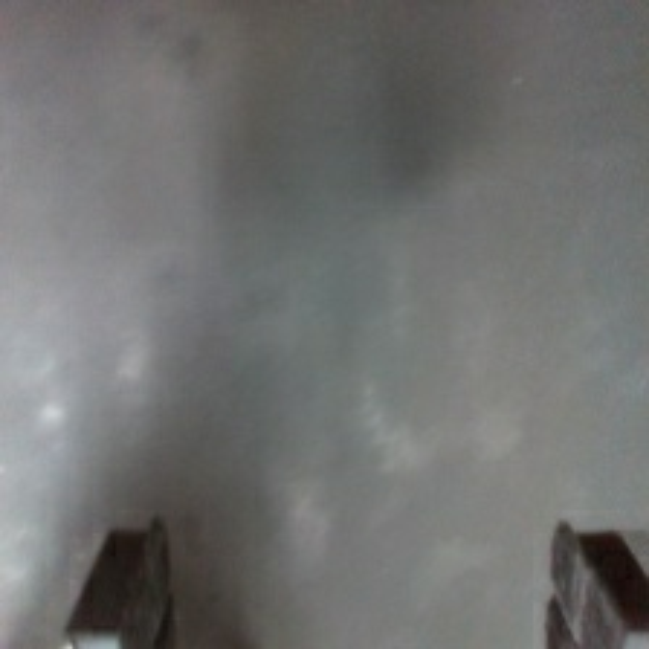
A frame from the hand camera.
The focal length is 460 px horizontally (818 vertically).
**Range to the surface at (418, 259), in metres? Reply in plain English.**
The camera is separated from the surface at (418, 259) by 0.119 metres.

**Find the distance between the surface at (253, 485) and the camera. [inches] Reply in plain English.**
The surface at (253, 485) sits 5.1 inches from the camera.

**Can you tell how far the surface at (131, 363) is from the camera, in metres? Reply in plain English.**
Looking through the camera, the surface at (131, 363) is about 0.116 metres away.

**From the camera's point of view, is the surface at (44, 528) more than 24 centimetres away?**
no

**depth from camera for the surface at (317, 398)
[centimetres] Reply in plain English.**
The camera sees the surface at (317, 398) at a depth of 12.5 centimetres.

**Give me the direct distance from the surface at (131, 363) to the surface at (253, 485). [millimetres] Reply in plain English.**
The surface at (131, 363) and the surface at (253, 485) are 37 millimetres apart.

